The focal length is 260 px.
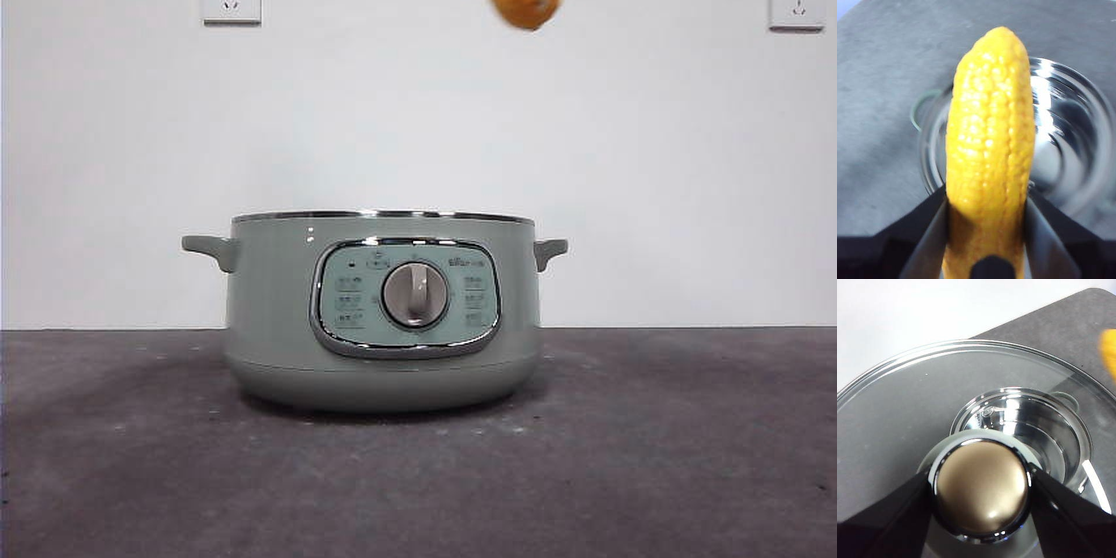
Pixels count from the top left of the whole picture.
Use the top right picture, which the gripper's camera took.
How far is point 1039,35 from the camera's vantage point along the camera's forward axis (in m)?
0.55

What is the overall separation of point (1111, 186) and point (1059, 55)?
32.8 cm

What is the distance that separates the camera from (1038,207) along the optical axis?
10.2cm

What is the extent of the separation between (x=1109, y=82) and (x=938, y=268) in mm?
464

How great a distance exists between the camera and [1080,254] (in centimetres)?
6.8

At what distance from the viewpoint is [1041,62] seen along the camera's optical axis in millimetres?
331

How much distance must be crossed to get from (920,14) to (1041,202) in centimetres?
66.9

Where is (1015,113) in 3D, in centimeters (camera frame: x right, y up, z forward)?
(1.4, 1.0, 9.6)

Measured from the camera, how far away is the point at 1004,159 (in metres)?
0.10

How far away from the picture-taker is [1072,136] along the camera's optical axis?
365 mm

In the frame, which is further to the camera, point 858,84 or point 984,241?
point 858,84

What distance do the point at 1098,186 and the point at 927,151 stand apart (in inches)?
8.07

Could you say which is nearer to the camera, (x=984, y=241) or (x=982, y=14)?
(x=984, y=241)

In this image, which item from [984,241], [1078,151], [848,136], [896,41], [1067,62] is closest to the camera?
[984,241]

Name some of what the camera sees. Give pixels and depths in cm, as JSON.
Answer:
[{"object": "glossy orange-yellow oblong corn", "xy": [990, 134], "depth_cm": 9.5}]

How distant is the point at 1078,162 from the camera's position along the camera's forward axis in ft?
1.16

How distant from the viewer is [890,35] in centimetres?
65.2

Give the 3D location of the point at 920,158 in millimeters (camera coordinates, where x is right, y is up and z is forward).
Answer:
(-69, -24, 333)
